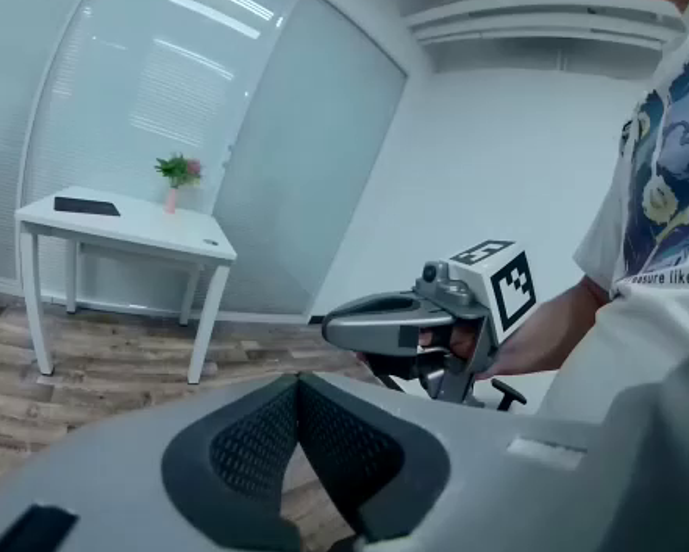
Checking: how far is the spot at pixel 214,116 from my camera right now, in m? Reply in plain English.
Relative to the camera, the spot at pixel 214,116 sits at a depth of 1.084 metres.

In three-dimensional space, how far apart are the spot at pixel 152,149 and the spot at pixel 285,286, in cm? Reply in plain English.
The actual distance between the spot at pixel 152,149 and the spot at pixel 285,286 is close to 147.4 centimetres.

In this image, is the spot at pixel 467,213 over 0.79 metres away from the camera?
yep

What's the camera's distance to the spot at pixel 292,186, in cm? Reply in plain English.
Seen from the camera, the spot at pixel 292,186 lies at a depth of 164.9 centimetres.

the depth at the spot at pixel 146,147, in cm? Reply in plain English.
The estimated depth of the spot at pixel 146,147 from the camera is 91.5 centimetres.

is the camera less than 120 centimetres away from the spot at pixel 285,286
nope

